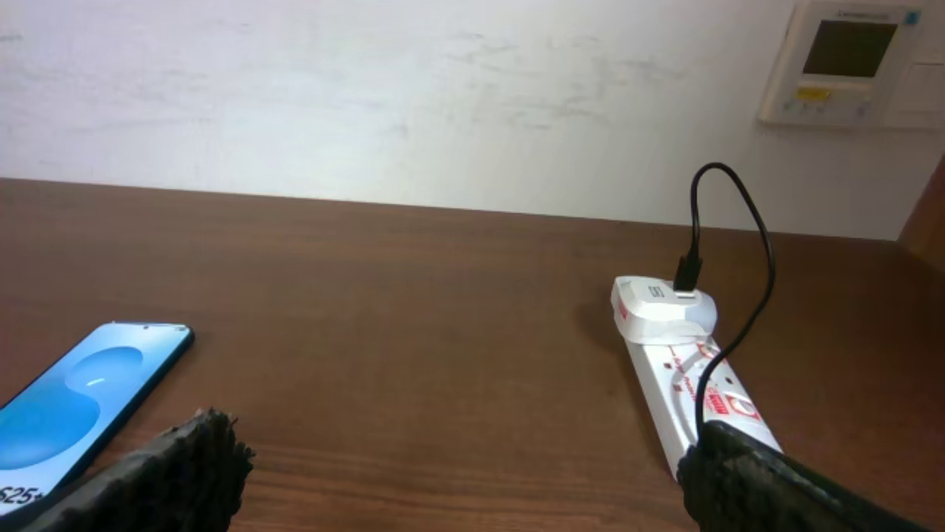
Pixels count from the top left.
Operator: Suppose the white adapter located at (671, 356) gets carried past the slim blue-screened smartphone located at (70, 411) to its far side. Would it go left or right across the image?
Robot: left
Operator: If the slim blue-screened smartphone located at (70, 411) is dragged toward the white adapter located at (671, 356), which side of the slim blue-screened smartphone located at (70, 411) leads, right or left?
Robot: right
